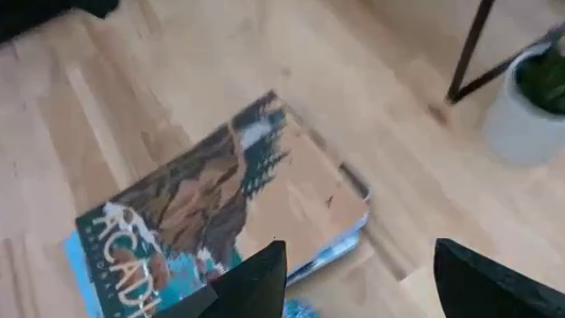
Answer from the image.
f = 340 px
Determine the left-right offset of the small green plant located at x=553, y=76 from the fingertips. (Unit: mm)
About 161 mm to the right, I think.
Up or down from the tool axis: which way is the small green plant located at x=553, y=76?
To aim directly at the small green plant located at x=553, y=76, the end effector must shift, in its own frame, up.
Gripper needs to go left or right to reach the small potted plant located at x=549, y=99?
Right, as far as I can tell.
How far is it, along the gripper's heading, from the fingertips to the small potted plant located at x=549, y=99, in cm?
16.8 cm more.
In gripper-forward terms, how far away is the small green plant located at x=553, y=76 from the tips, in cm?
17.9 cm forward.
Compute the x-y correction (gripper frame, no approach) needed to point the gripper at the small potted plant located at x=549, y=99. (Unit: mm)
Move 155 mm to the right and 32 mm up.
